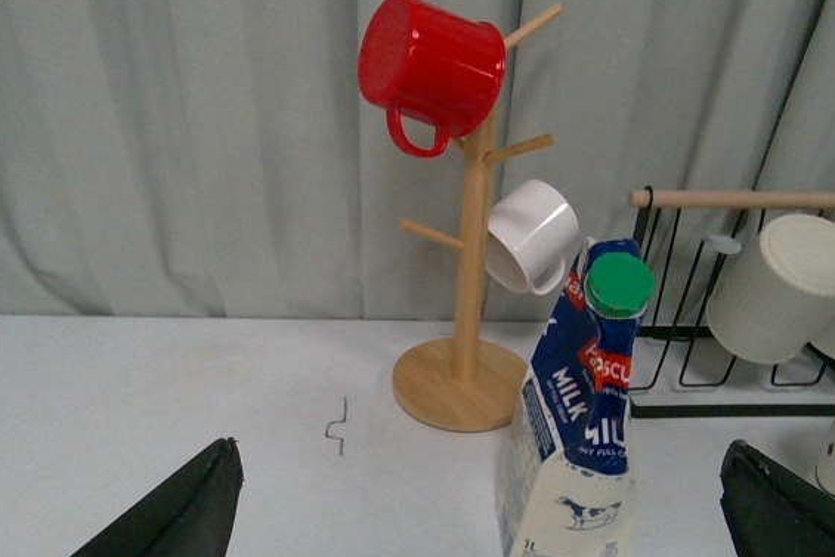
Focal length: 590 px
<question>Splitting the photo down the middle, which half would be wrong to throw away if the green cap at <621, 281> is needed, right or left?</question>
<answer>right</answer>
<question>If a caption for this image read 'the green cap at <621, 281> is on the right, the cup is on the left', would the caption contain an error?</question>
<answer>no</answer>
